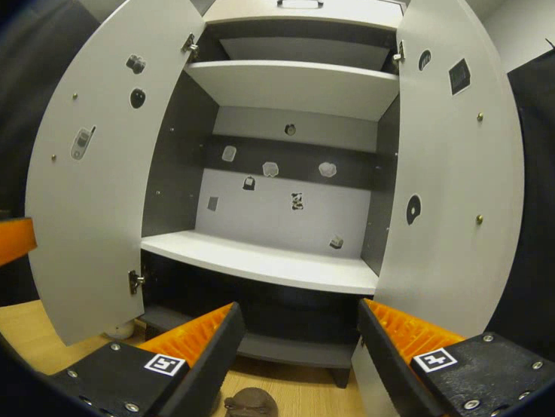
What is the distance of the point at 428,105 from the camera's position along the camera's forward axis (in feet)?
0.799

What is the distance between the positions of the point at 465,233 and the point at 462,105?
0.466ft

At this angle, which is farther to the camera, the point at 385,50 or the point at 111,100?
the point at 385,50

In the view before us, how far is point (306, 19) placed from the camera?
0.373 meters

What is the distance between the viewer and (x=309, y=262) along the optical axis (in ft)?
1.802

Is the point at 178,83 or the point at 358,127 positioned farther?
the point at 358,127

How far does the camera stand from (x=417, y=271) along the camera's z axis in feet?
0.801

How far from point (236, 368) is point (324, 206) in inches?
22.29

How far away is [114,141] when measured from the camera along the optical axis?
315 millimetres

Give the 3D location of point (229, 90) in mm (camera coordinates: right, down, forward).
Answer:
(-135, -349, 559)

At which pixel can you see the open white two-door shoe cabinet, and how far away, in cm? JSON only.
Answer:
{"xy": [296, 139], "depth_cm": 68.4}

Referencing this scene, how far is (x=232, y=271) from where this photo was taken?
42.0 centimetres

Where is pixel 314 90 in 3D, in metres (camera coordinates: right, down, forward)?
(0.084, -0.315, 0.502)

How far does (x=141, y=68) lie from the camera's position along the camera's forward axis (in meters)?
0.302

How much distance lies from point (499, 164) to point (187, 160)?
630mm

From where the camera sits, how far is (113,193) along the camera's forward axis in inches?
13.46

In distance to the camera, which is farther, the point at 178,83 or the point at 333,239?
the point at 333,239

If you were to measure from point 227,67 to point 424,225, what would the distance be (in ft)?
1.642
